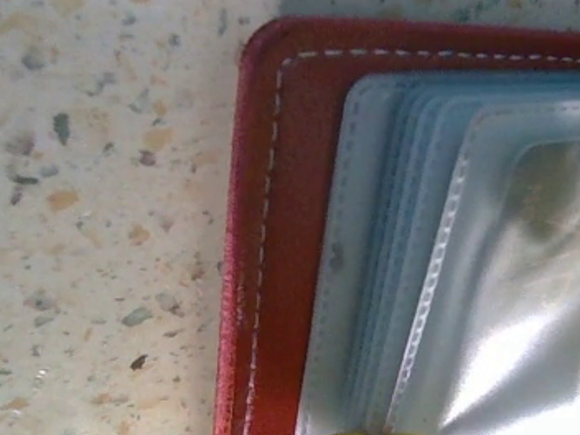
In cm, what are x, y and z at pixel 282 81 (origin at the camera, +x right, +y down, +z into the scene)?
(-0.1, -1.4, 6.7)

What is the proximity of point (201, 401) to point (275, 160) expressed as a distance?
39mm

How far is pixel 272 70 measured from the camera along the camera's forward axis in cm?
6.7

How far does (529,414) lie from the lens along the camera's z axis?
0.335ft

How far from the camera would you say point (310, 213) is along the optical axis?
0.073 metres

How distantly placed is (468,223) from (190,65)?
0.116 ft

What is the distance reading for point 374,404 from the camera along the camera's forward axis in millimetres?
84

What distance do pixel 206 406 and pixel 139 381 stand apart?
0.45 inches

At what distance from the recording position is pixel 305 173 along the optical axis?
0.071 meters

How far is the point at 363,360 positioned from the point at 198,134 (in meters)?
0.035

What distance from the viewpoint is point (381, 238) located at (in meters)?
0.074

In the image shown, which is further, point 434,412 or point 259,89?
point 434,412

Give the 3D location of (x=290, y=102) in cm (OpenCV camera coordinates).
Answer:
(0.0, -1.2, 6.7)

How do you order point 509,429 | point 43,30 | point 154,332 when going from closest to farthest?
1. point 43,30
2. point 154,332
3. point 509,429

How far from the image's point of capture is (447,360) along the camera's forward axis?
0.085 m

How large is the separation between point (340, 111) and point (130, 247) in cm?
2.8

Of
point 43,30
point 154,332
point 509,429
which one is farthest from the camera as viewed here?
point 509,429

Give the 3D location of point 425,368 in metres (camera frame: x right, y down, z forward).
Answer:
(0.018, 0.020, 0.084)

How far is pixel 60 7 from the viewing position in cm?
6.0

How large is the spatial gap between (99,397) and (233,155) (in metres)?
0.036

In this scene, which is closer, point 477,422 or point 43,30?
point 43,30

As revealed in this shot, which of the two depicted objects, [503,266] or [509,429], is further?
[509,429]

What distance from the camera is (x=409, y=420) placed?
88 mm
